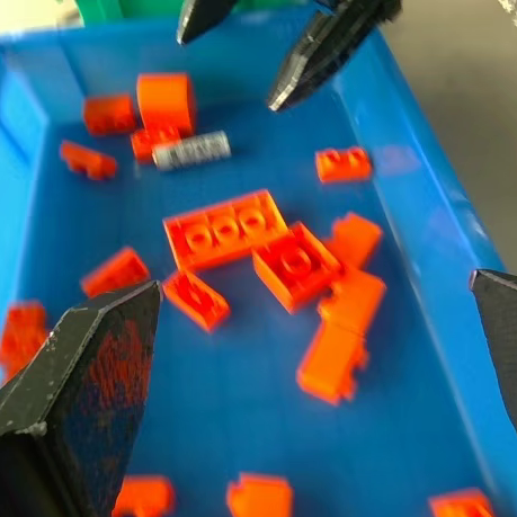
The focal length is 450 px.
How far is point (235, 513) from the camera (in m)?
0.162
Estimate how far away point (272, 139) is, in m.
0.284
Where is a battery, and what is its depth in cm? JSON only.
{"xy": [192, 150], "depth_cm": 26.7}
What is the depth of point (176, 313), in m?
0.220
